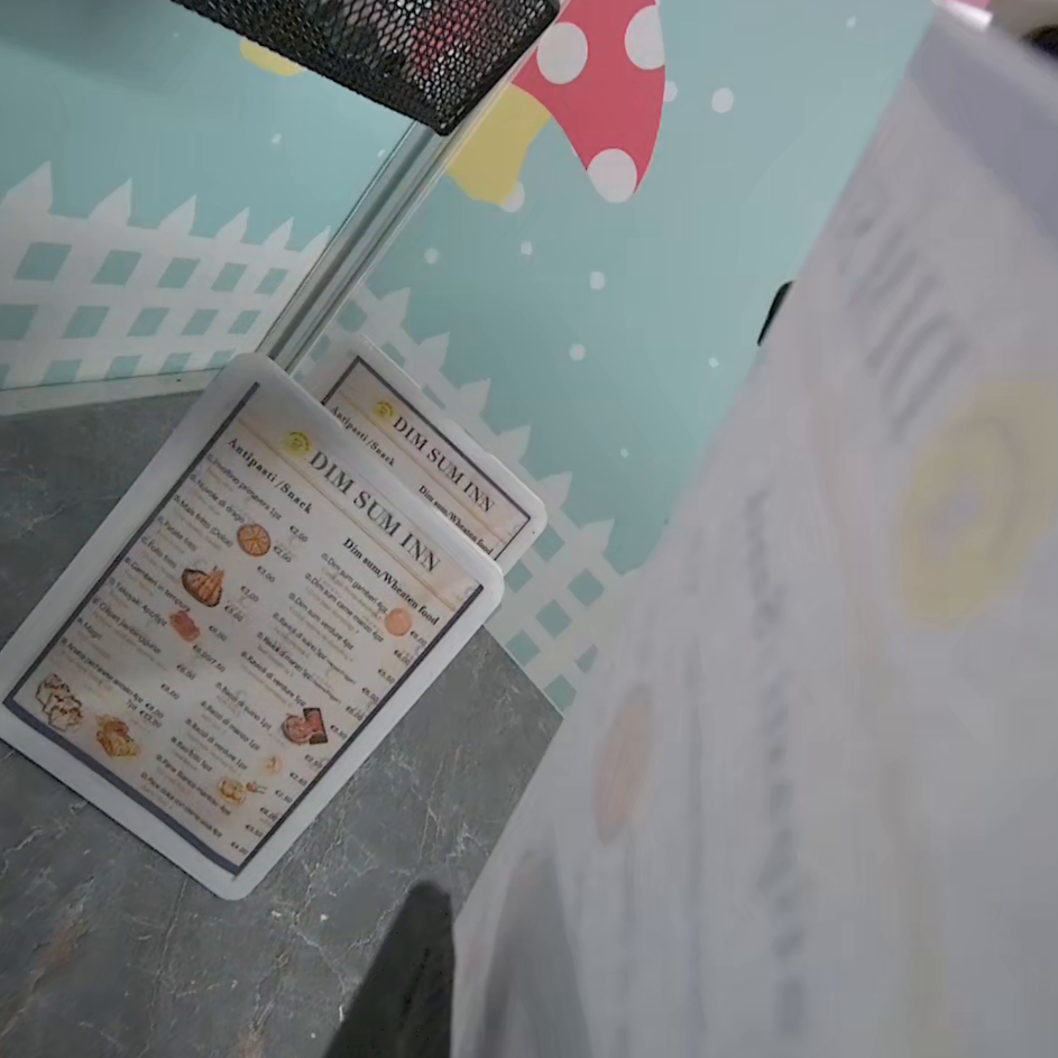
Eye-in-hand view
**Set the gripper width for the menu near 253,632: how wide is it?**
0.202 m

